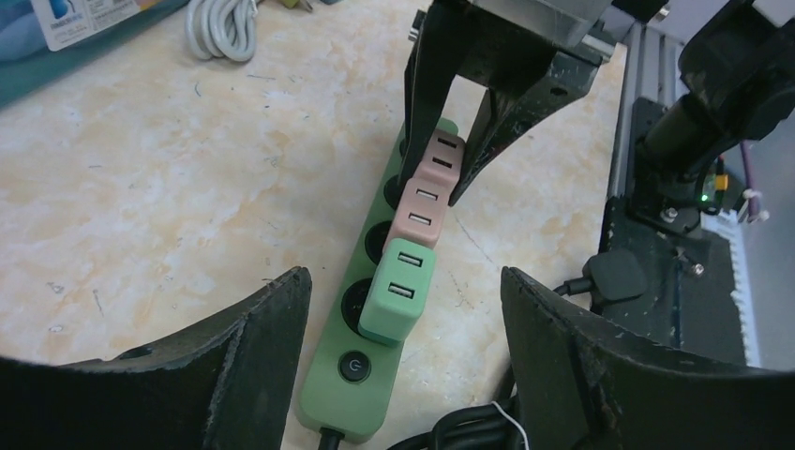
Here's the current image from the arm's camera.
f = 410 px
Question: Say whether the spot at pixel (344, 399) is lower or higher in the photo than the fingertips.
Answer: lower

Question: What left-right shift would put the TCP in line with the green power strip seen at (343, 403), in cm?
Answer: left 3.0 centimetres

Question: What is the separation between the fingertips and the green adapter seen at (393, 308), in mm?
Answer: 40 millimetres

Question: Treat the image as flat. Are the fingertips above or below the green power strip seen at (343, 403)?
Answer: above

